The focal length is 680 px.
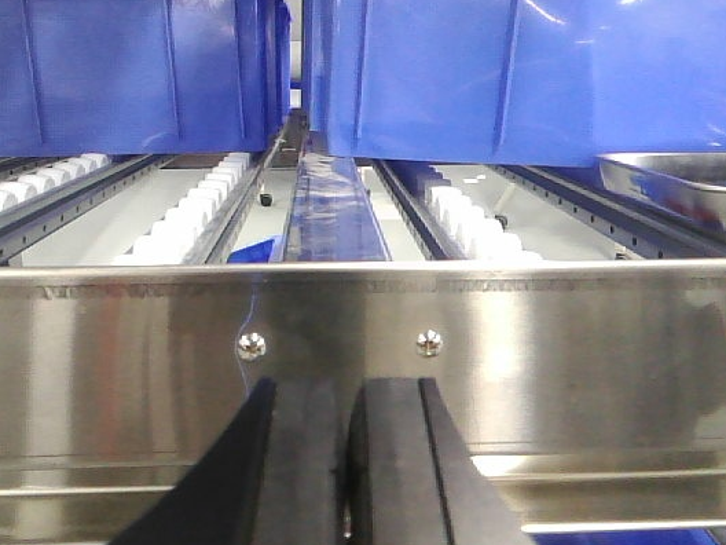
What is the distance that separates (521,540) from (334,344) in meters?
0.15

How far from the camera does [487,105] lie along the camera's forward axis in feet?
1.60

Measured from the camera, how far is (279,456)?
0.09 meters

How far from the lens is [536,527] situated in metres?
0.24

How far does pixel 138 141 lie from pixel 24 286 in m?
0.50

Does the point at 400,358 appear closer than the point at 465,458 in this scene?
No

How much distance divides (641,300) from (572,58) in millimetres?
297

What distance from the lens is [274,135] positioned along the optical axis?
0.76 m

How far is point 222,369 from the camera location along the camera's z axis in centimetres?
21.8

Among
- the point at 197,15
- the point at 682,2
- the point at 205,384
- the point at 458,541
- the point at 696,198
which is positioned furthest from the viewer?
the point at 197,15

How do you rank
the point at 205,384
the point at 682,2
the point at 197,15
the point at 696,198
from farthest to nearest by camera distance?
the point at 197,15 → the point at 682,2 → the point at 696,198 → the point at 205,384

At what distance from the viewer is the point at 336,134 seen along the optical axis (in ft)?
1.61

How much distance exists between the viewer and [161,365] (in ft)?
0.73

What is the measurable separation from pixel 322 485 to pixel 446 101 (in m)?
0.43

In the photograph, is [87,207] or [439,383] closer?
[439,383]

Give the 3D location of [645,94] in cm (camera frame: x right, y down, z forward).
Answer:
(20.4, -12.9, 49.6)

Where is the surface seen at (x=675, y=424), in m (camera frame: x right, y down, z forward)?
(0.106, 0.051, 0.241)

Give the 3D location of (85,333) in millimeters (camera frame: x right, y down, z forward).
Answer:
(-89, 20, 217)

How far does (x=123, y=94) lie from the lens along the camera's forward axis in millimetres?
665

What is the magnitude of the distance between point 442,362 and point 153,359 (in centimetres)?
9.4

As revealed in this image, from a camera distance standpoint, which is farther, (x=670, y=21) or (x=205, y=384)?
(x=670, y=21)

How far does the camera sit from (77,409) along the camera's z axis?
224mm

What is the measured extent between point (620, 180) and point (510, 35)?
0.13 meters
